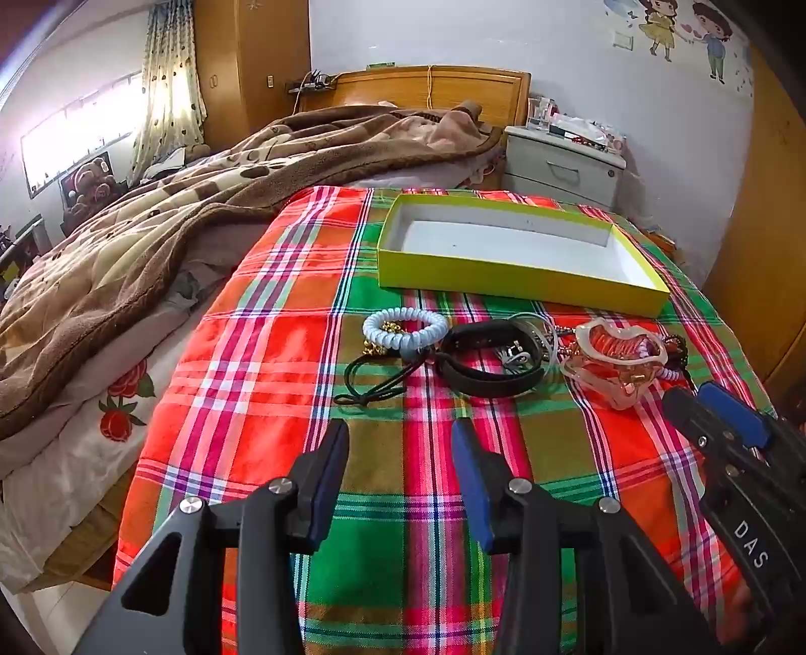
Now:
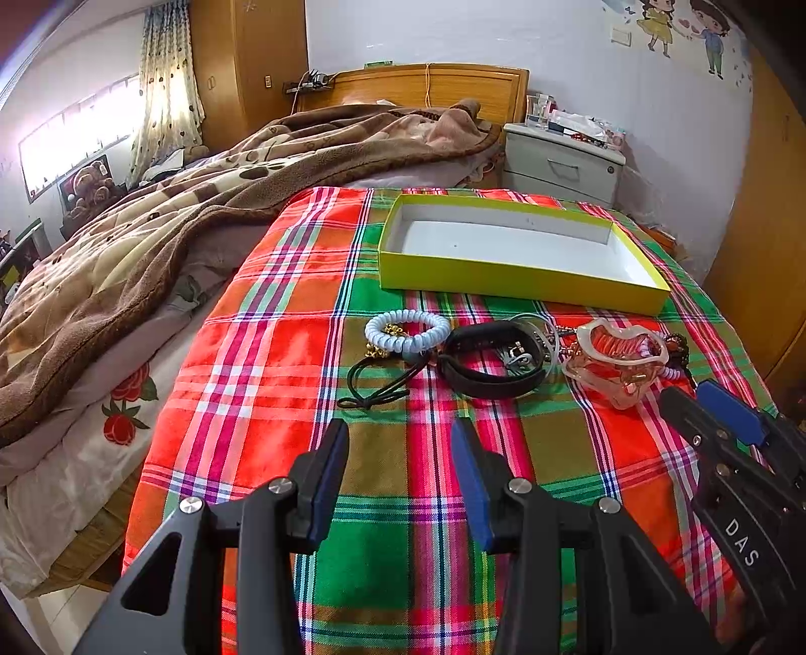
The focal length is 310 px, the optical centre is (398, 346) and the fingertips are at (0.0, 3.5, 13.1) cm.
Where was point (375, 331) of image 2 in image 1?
[373, 328]
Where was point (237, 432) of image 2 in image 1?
[233, 427]
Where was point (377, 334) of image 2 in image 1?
[374, 331]
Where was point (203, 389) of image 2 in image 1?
[200, 385]
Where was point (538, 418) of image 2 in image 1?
[536, 417]
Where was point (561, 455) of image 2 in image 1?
[559, 454]
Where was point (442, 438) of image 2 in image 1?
[439, 436]
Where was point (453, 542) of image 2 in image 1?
[449, 541]
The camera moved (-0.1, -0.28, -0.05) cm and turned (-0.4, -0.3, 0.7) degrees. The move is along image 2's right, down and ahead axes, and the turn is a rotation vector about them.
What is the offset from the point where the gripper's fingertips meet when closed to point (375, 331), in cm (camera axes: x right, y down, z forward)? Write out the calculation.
Match in image 1: (373, 328)
Lens distortion: small
Without the rotation = (373, 328) rotated by (0.4, 0.3, -0.7) degrees = (374, 326)
Parallax in y = 326 - 331 = -5 px, too small to triangulate
Depth ≈ 18.6 cm
Right of the camera = (x - centre x) · depth / focal length = (375 - 398) · 18.6 / 310 = -1.4 cm
Down from the camera = (y - centre y) · depth / focal length = (331 - 346) · 18.6 / 310 = -0.9 cm
Offset = (right, down, depth) - fingertips = (-1.4, -0.9, 18.6) - (0.0, 3.5, 13.1) = (-1.4, -4.4, 5.5) cm
Would the fingertips close on that exact spot? no
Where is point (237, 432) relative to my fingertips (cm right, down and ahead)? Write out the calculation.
Match in image 1: (233, 427)
Lens distortion: too large to triangulate
Depth ≈ 16.1 cm
Right of the camera ≈ -9.5 cm
Down from the camera ≈ 5.1 cm
Offset = (right, down, depth) - fingertips = (-9.5, 5.1, 16.1) - (0.0, 3.5, 13.1) = (-9.5, 1.6, 3.0) cm
Would the fingertips close on that exact spot? no
